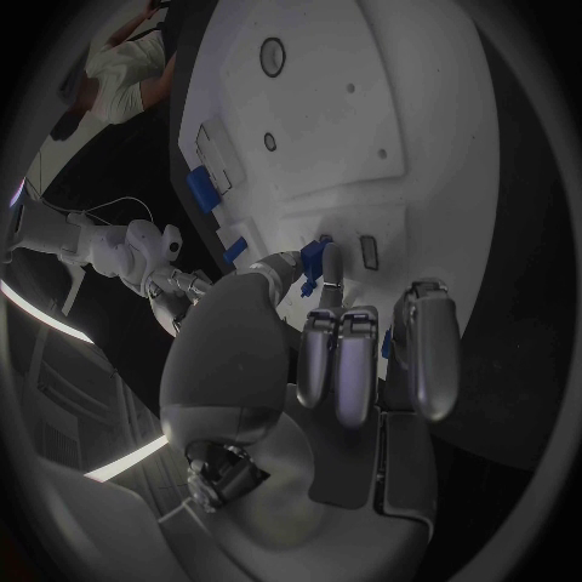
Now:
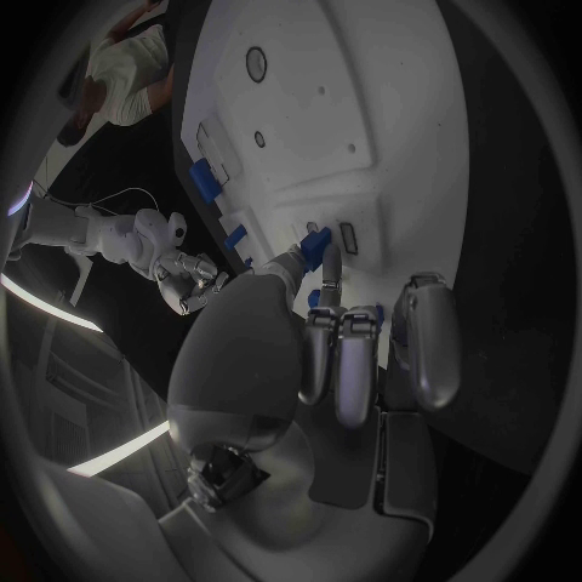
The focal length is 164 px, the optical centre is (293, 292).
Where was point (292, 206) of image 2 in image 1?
[304, 217]
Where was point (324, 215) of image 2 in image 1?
[342, 227]
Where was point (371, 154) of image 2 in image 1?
[403, 162]
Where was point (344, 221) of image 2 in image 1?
[366, 234]
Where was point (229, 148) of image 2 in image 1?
[232, 153]
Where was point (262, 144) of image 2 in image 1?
[273, 148]
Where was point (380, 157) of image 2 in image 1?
[410, 166]
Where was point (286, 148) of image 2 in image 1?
[302, 151]
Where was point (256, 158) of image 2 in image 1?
[264, 163]
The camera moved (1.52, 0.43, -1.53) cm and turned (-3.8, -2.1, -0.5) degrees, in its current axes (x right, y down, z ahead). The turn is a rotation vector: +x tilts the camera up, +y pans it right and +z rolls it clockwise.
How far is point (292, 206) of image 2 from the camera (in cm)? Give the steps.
Match in image 1: (304, 217)
Lens distortion: too large to triangulate
Depth by eye ≈ 14.4 cm
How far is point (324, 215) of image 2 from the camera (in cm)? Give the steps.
Match in image 1: (342, 227)
Lens distortion: too large to triangulate
Depth by eye ≈ 12.2 cm
